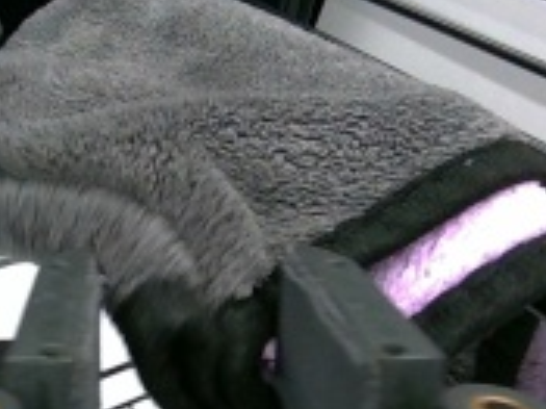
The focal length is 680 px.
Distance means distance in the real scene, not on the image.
[request] How far is the point at (482, 251) away from the point at (170, 223)?
[reply] 5.6 cm
[request] Any idea how far the point at (113, 132) is from the point at (42, 101)?
[reply] 2.7 cm
[request] From where the camera stands, is the point at (42, 101) or the point at (260, 207) closer?
[reply] the point at (260, 207)
[request] Is the point at (238, 241) nearer to the camera than the point at (388, 20), or the other way round?
[reply] the point at (238, 241)
